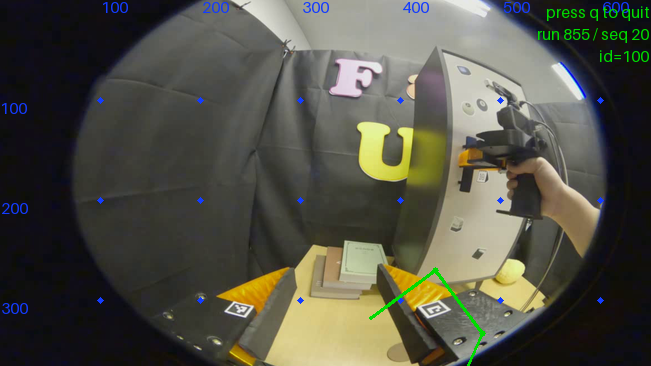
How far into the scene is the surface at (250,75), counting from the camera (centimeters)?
82.3cm
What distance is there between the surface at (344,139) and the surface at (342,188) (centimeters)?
31.3cm
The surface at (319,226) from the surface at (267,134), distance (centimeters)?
70.1cm
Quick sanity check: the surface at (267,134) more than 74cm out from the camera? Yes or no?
Yes
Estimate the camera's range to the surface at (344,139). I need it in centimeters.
98.1cm
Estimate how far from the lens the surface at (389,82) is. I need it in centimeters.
95.4cm
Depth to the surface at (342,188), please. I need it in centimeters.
96.9cm
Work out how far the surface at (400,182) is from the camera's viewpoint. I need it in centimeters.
91.2cm
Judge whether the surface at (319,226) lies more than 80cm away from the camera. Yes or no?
Yes
